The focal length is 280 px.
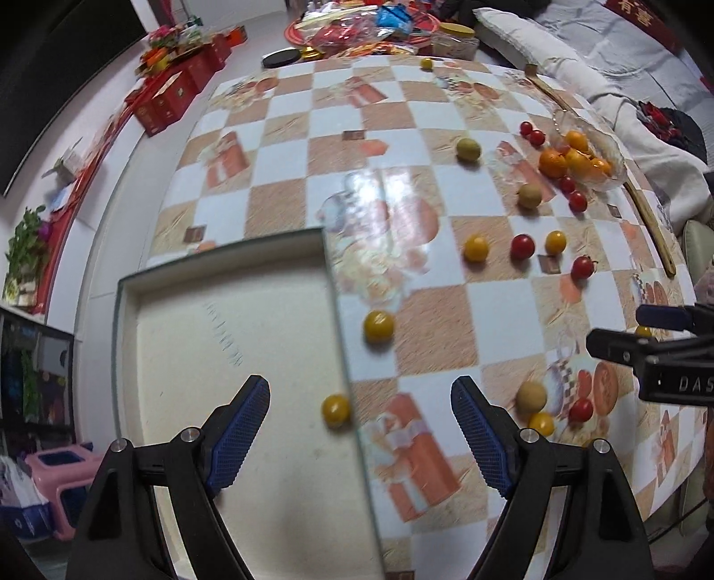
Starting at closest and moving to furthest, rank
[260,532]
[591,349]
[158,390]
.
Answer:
[591,349]
[260,532]
[158,390]

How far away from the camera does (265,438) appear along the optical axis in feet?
0.59

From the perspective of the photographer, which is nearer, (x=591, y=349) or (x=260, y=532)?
(x=591, y=349)

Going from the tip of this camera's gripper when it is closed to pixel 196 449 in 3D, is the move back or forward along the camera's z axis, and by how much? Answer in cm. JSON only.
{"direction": "back", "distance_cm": 6.7}

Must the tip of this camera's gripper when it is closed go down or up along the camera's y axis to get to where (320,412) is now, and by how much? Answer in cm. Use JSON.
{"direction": "down", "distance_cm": 4.3}

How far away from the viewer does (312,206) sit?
24.4cm

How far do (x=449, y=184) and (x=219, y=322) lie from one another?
0.25 m

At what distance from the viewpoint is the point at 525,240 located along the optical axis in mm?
200

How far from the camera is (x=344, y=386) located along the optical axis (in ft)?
0.63

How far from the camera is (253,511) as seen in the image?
0.16 m

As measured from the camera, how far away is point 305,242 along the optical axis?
0.677 feet

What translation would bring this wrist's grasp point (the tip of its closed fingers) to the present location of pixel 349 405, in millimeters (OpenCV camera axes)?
(-7, 33, 44)

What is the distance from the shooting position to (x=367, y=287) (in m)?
0.22

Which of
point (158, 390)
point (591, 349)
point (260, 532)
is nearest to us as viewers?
point (591, 349)

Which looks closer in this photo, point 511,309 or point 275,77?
point 511,309

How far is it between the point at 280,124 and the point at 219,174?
103mm

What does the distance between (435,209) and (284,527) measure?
302 mm

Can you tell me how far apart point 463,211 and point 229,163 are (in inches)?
10.55

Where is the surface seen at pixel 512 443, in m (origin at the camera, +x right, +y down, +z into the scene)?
(0.046, 0.042, 0.066)

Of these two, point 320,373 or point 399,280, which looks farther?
point 399,280

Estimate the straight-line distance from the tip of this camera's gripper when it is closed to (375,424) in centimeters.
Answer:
7.7

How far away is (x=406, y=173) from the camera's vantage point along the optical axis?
249mm

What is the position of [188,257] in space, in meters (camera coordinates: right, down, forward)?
(-0.142, -0.039, 0.195)

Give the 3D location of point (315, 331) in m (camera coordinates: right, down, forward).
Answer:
(-0.033, 0.020, 0.205)

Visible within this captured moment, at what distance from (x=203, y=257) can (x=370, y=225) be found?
14.5 cm

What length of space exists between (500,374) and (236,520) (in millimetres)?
247

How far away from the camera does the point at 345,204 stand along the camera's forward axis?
0.794 feet
